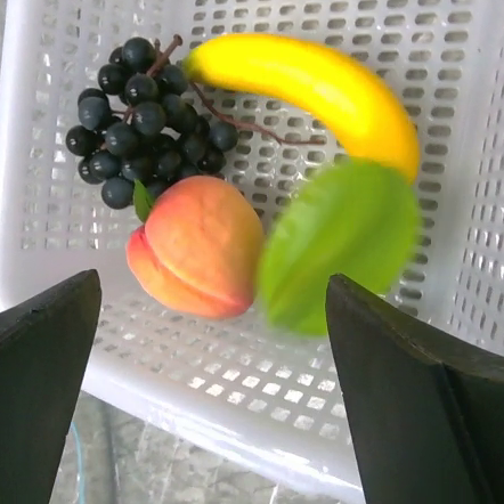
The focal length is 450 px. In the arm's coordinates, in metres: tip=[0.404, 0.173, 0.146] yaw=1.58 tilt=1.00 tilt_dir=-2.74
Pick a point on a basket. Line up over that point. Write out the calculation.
Basket: at (471, 39)
Going straight down, the gripper lands at: (330, 263)
Gap right in the image ≈ 0.073 m
Gap up in the image ≈ 0.113 m
Image right, in the arm's axes = (cos(yaw), sin(yaw)) = (cos(1.58), sin(1.58)) = (-0.009, 1.000)
Image up, in the arm's axes = (-sin(yaw), cos(yaw)) = (-1.000, -0.009)
Move = gap right × image right + gap up × image up = 0.073 × (-0.009, 1.000) + 0.113 × (-1.000, -0.009) = (-0.114, 0.072) m
Target = tip + move = (0.404, 0.173) + (-0.114, 0.072) = (0.290, 0.245) m
Distance to move = √((-0.114)² + 0.072²) = 0.135 m
Lined up before moving (within 0.02 m)? 0.135 ≥ 0.02, so no
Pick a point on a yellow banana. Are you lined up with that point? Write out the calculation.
Yellow banana: at (303, 73)
Going straight down, the gripper lands at: (330, 263)
Gap right in the image ≈ 0.002 m
Gap up in the image ≈ 0.096 m
Image right, in the arm's axes = (cos(yaw), sin(yaw)) = (cos(1.58), sin(1.58)) = (-0.009, 1.000)
Image up, in the arm's axes = (-sin(yaw), cos(yaw)) = (-1.000, -0.009)
Move = gap right × image right + gap up × image up = 0.002 × (-0.009, 1.000) + 0.096 × (-1.000, -0.009) = (-0.096, 0.001) m
Target = tip + move = (0.404, 0.173) + (-0.096, 0.001) = (0.308, 0.174) m
Distance to move = √((-0.096)² + 0.001²) = 0.096 m
Lined up (within 0.02 m)? 0.096 ≥ 0.02, so no
